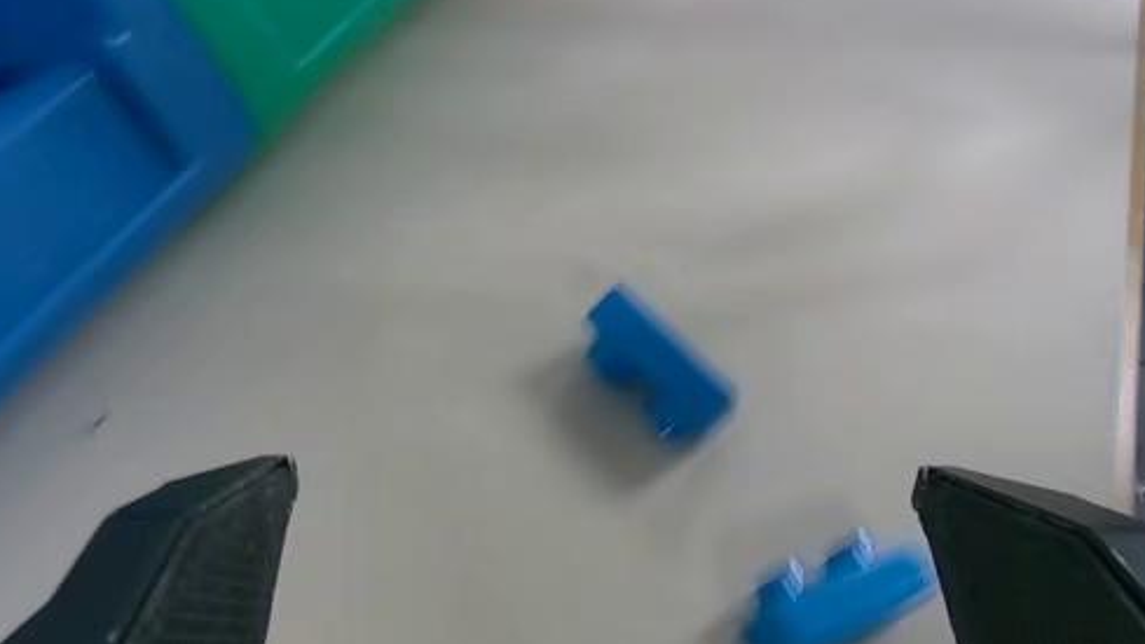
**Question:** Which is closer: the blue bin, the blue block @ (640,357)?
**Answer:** The blue bin

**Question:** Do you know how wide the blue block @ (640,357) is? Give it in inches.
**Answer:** About 0.6 inches

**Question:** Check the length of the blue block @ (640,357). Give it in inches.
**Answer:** About 1.3 inches

